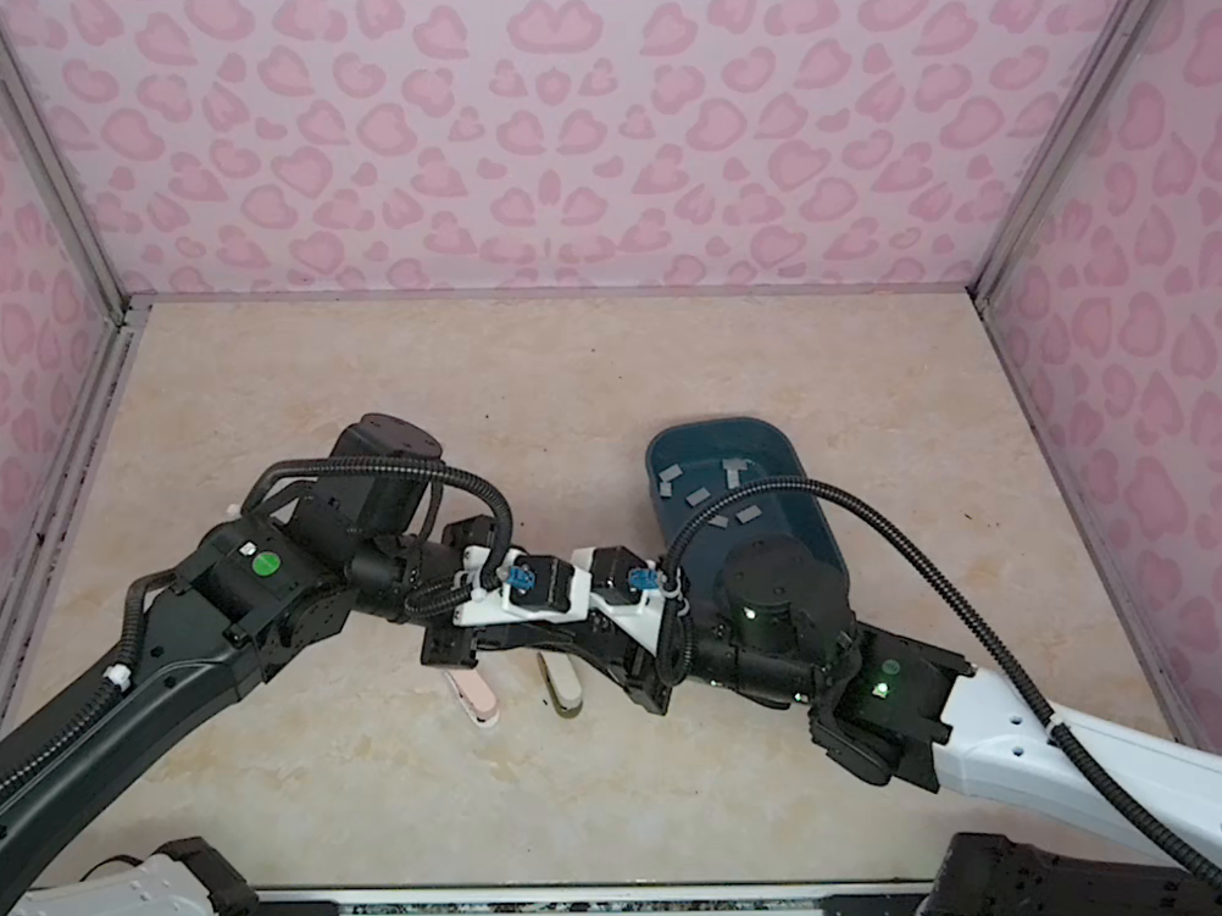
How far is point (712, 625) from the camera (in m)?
0.632
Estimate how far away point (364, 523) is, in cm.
56.0
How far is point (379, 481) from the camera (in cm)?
54.8
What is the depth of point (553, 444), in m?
1.080
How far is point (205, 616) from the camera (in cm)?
49.3
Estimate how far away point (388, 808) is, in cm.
82.9
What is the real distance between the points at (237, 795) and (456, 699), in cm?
21.6
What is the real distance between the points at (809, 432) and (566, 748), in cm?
47.6
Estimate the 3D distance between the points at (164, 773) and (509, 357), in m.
0.601
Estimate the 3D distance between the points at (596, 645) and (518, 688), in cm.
27.0
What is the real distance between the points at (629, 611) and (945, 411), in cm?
69.5
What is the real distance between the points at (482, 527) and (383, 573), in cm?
7.7
